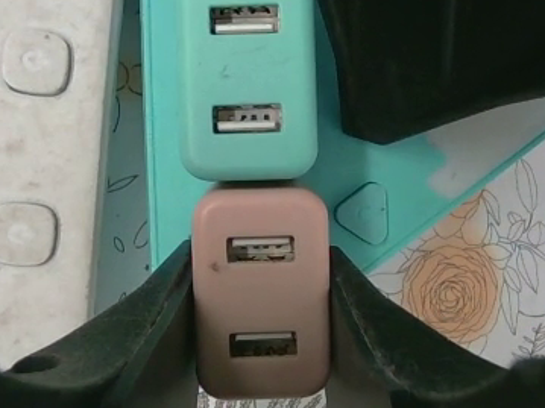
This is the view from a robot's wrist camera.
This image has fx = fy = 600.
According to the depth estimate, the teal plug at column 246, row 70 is 10.7 centimeters from the camera.
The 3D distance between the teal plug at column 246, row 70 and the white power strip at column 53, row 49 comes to 6.2 centimeters.
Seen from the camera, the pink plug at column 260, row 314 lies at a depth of 11.3 centimeters.
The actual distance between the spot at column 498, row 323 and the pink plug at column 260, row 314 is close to 13.8 centimeters.
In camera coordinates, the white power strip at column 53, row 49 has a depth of 14.3 centimeters.
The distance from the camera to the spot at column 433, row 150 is 15.9 centimeters.
